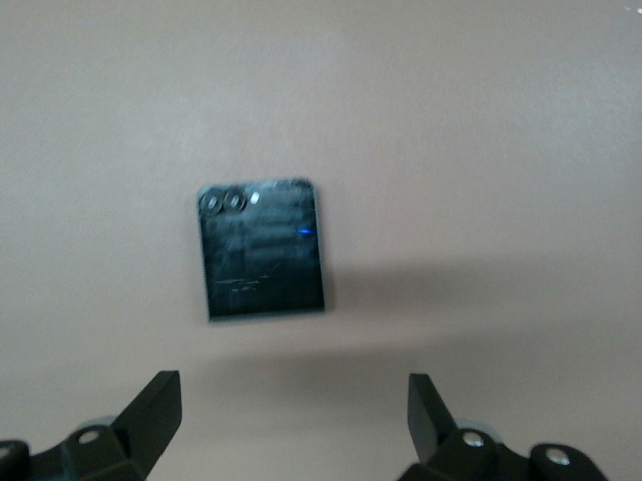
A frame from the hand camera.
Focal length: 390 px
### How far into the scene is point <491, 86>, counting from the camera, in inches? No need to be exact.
roughly 10 inches

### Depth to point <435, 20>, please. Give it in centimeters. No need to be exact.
roughly 24 centimeters

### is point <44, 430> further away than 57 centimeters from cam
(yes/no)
no

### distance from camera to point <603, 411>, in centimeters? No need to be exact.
roughly 26 centimeters

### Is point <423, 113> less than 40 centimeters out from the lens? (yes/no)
yes

